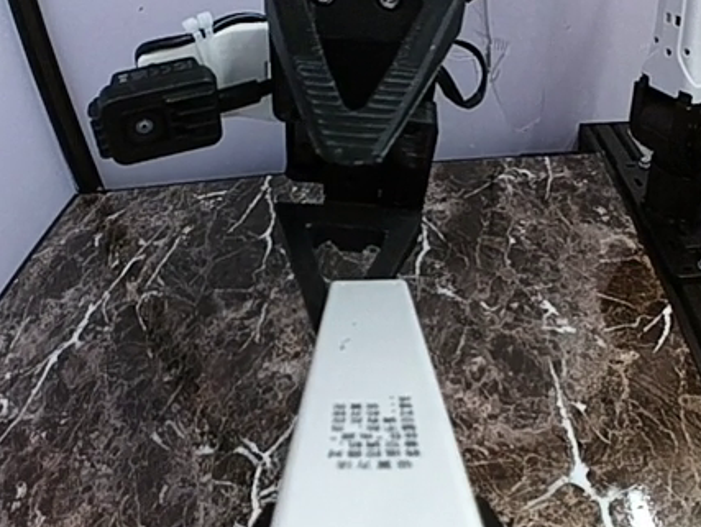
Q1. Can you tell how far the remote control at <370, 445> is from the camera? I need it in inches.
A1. approx. 3.5 inches

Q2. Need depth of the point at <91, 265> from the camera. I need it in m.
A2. approx. 0.607 meters

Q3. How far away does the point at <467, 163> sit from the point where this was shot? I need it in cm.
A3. approx. 65.7 centimeters

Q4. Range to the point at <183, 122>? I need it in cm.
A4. approx. 22.1 centimeters

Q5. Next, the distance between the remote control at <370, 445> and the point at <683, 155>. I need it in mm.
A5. approx. 461 millimeters

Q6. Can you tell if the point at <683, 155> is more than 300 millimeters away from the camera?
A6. yes

